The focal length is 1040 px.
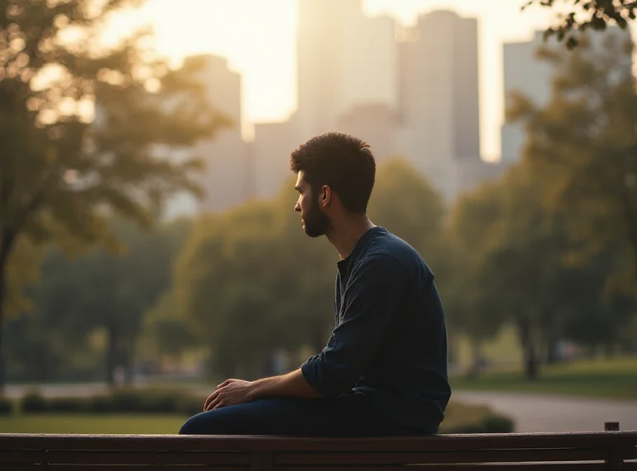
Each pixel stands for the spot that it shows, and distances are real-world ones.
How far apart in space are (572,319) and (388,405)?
1964 inches

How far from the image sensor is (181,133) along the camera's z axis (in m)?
26.4

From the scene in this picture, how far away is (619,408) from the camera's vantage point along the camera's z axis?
26.2m

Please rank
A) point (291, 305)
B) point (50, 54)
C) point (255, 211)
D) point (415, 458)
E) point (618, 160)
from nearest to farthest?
point (415, 458), point (50, 54), point (618, 160), point (291, 305), point (255, 211)

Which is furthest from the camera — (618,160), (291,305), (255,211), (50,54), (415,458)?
(255,211)

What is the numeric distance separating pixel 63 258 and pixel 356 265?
6971 cm

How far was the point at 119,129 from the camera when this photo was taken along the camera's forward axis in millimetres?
25590

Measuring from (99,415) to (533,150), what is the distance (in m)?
15.2

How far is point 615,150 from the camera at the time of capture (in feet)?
98.7

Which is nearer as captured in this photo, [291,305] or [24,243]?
[24,243]

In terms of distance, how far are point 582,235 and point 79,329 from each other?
42.7 m

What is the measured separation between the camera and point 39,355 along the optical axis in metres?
78.6

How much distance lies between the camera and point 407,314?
404cm

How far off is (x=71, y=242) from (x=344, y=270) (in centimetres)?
2456

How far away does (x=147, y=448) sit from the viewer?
390 centimetres

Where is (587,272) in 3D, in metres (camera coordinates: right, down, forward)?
(12.88, 1.76, 49.90)

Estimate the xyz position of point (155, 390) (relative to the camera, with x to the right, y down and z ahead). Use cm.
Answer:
(-512, 487, 3260)

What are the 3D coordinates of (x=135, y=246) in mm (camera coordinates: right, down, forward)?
(-12863, 782, 73098)

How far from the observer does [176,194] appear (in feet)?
89.7

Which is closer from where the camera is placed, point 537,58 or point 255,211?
point 537,58

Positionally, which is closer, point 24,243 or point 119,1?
point 119,1

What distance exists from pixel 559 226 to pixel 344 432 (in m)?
47.4

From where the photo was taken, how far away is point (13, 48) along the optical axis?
24.3 m
